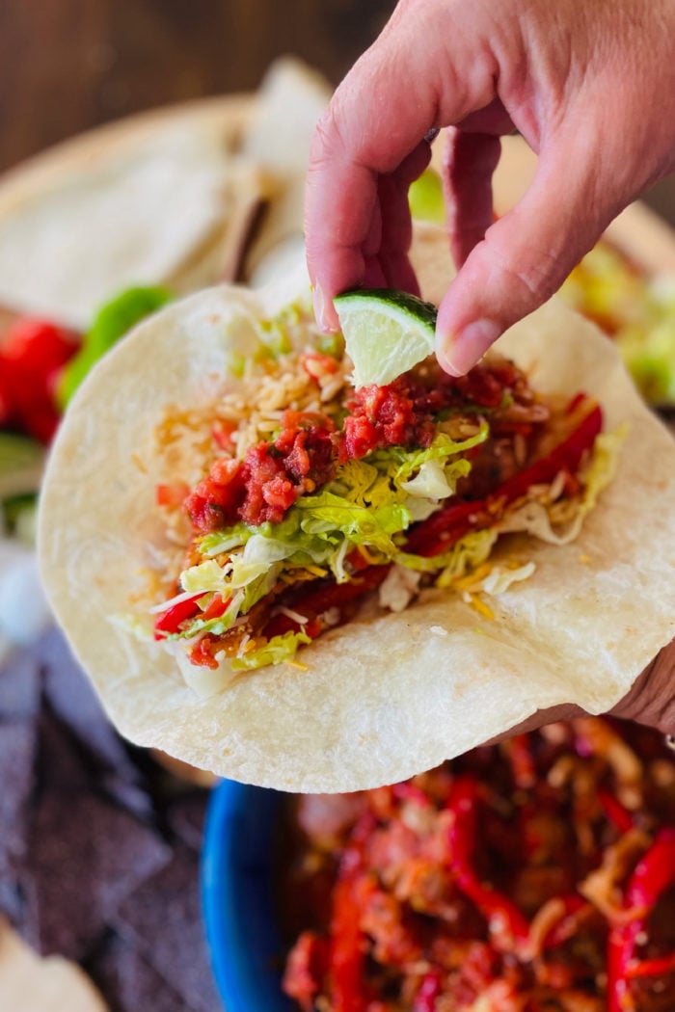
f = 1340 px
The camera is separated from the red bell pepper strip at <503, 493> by 16.6in.
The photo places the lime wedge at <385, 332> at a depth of 15.0in.
